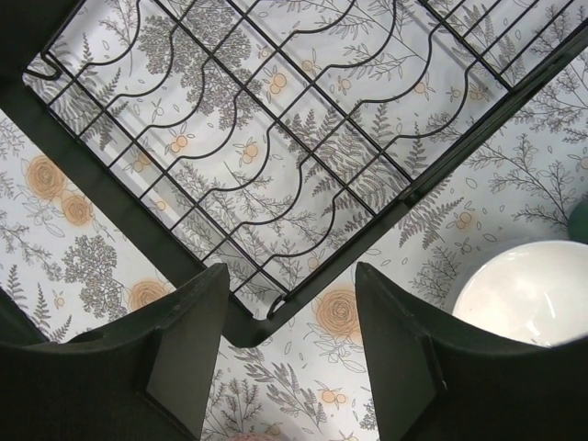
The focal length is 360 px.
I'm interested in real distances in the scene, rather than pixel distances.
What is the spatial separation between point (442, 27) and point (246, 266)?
241mm

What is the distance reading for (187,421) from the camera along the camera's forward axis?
9.2 cm

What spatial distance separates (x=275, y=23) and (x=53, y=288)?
30.9 centimetres

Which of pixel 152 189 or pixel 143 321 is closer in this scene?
pixel 143 321

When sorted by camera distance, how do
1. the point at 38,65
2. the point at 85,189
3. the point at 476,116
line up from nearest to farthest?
the point at 85,189 → the point at 476,116 → the point at 38,65

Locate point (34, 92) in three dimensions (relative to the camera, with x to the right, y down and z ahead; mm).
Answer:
(-212, -108, 292)

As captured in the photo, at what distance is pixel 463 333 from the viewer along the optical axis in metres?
0.076

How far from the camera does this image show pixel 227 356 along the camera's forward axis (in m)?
0.321

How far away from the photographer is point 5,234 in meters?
0.336

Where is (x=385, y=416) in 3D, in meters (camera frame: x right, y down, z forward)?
(0.025, 0.053, 0.099)

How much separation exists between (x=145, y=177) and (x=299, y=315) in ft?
0.582

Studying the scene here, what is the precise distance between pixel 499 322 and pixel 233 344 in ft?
0.684

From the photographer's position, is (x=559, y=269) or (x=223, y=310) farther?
(x=559, y=269)

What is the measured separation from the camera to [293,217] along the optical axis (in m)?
0.298

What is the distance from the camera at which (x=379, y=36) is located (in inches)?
10.72

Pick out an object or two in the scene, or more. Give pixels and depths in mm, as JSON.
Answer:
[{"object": "white bowl", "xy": [528, 289], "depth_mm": 279}]

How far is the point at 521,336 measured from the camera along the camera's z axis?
0.284 meters

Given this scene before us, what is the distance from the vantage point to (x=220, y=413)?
32.8cm
